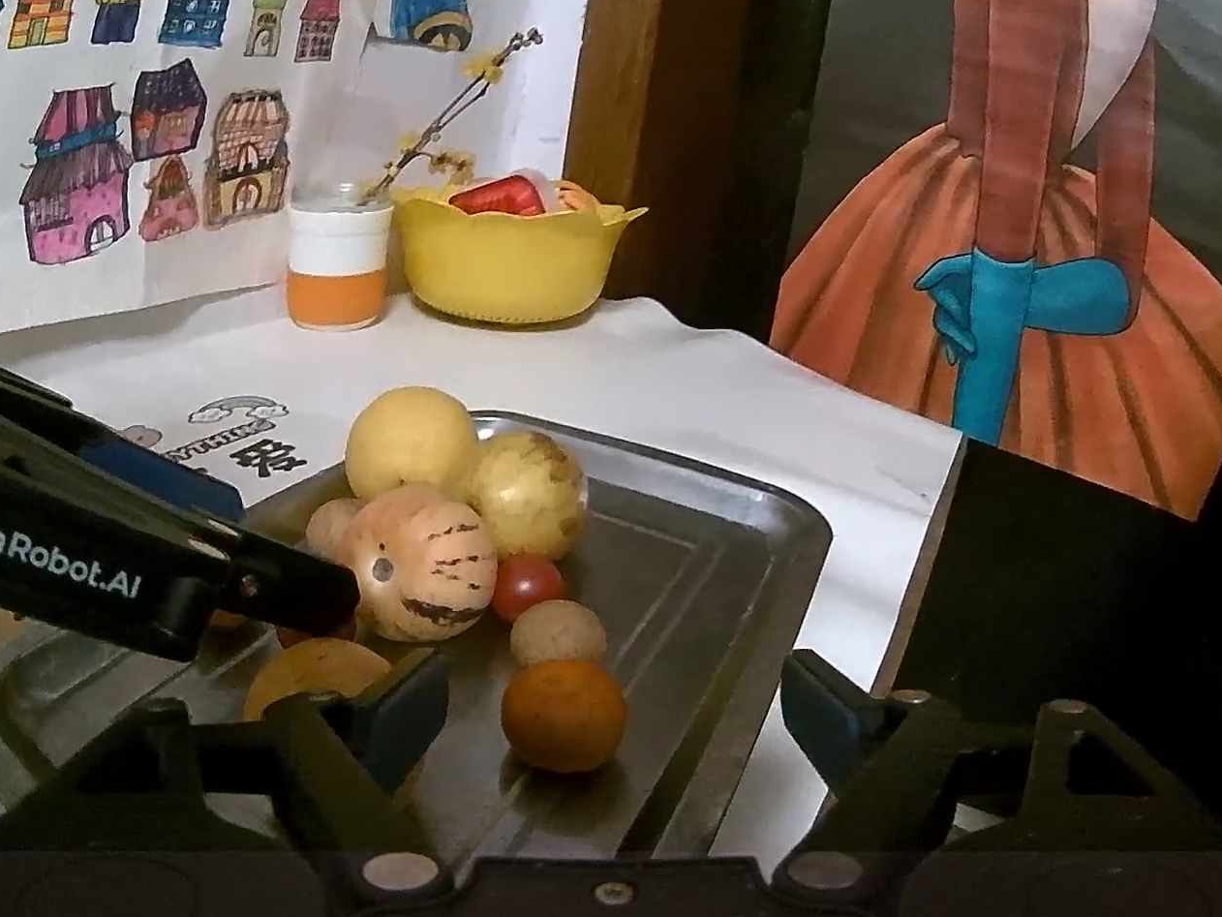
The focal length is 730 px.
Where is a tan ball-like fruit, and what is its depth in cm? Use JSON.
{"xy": [559, 632], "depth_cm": 20.7}
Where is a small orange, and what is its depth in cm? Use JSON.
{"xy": [564, 715], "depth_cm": 17.5}
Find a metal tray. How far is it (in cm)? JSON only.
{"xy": [733, 577], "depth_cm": 28.3}
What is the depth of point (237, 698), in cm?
18.8
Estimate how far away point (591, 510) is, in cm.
31.7
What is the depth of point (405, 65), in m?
0.522
